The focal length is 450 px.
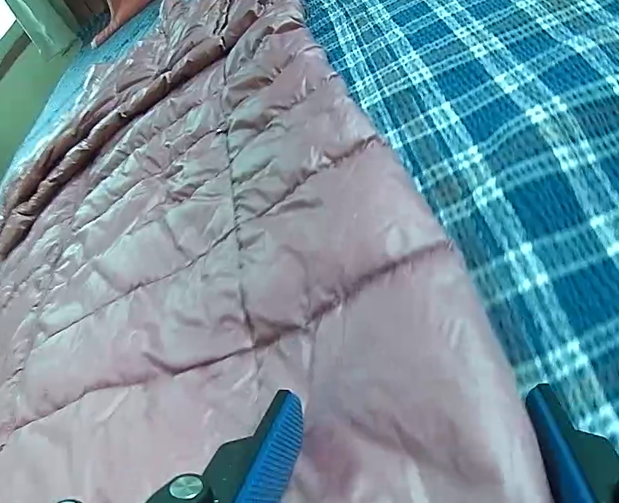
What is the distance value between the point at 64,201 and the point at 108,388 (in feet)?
0.834

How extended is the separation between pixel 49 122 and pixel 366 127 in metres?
1.101

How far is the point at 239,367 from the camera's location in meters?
0.140

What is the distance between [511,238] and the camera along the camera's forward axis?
0.123 m

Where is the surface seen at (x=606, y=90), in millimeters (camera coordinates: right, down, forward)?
(104, -62, 129)

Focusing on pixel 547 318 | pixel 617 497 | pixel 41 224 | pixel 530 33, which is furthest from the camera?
pixel 41 224

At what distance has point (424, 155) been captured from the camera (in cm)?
16.0

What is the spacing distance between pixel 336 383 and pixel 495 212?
0.071 metres

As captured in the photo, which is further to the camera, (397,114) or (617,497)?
(397,114)

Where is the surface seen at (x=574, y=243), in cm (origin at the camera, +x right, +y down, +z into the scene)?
(7.5, -0.3, 11.1)

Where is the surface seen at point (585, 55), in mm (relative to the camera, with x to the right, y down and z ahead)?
(105, -83, 143)

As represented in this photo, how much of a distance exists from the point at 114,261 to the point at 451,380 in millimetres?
197

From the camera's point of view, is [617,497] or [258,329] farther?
[258,329]

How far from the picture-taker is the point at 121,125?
1.162ft

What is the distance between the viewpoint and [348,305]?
0.418 feet

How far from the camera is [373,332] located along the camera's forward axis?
0.117 m

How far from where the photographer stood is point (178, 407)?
14.2 cm

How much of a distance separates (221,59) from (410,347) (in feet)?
0.957

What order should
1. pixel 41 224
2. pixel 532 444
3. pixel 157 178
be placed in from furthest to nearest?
1. pixel 41 224
2. pixel 157 178
3. pixel 532 444

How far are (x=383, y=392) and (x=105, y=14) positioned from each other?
2042 mm

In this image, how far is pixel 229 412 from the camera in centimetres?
13.1

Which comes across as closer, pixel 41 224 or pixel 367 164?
pixel 367 164

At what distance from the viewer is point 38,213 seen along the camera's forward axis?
15.56 inches
